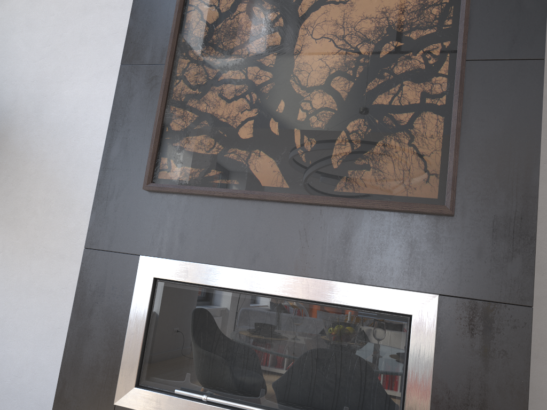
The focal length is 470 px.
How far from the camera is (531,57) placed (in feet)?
4.69

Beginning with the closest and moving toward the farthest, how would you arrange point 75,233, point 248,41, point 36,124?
point 248,41 < point 75,233 < point 36,124

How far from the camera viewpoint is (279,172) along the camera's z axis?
5.18ft

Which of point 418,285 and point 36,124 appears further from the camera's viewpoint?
point 36,124

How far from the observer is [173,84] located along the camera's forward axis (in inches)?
69.6

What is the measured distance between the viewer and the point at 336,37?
1.61m

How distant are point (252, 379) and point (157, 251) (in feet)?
1.80

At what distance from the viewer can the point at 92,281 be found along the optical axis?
1.73 m

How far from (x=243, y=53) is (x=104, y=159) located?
2.18 ft

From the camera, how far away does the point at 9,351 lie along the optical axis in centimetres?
216

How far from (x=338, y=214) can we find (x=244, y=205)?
321 millimetres

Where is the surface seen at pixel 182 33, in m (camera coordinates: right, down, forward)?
(-0.35, -0.65, 1.80)

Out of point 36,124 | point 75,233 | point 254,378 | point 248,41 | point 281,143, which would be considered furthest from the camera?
point 36,124

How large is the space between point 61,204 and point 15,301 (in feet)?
1.62

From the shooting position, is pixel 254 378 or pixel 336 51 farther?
pixel 336 51

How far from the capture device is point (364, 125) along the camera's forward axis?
60.0 inches

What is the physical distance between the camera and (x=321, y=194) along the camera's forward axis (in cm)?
152

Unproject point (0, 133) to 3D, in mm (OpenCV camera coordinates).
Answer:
(-1397, -368, 2427)

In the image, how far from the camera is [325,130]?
156cm

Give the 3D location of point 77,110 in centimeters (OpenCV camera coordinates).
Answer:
(-95, -46, 231)

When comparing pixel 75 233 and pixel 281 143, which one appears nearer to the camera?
pixel 281 143

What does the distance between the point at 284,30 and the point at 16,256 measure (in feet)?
5.34

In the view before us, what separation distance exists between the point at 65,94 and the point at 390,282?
72.5 inches
